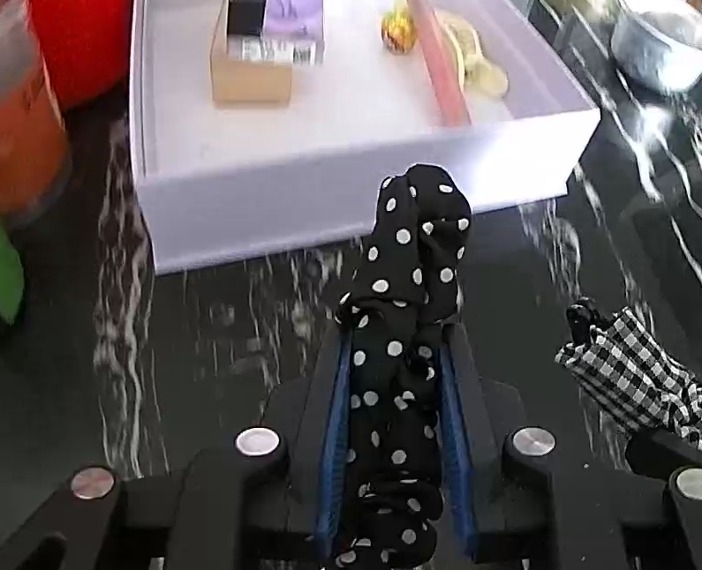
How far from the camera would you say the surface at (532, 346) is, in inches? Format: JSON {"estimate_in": 9.4}
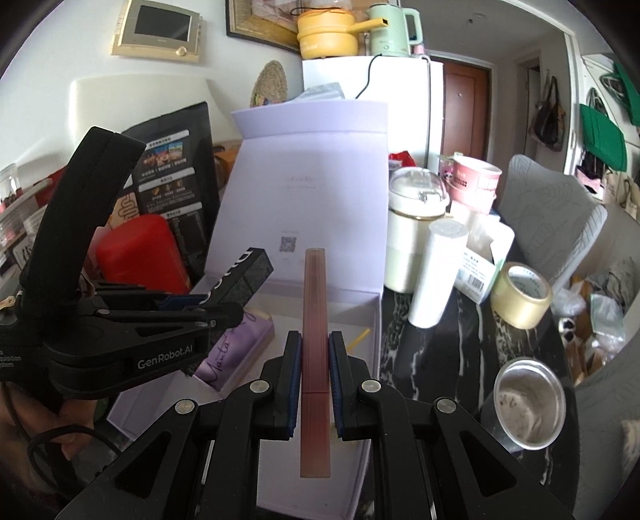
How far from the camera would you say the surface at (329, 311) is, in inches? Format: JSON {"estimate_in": 11.3}
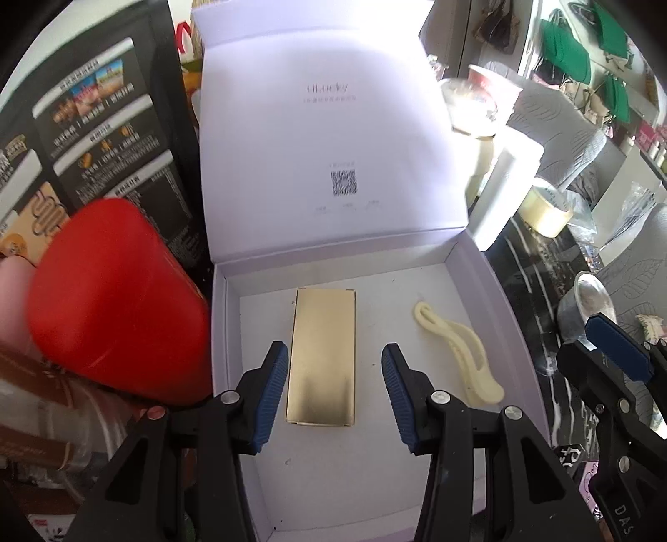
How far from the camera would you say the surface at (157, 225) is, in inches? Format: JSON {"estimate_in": 6.5}
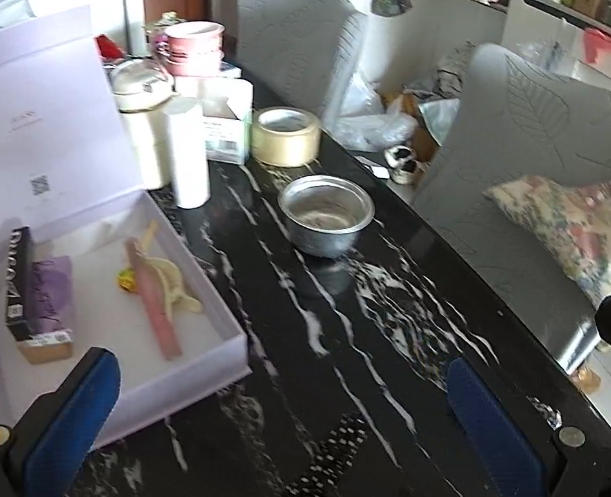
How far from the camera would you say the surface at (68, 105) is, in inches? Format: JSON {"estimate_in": 14.6}
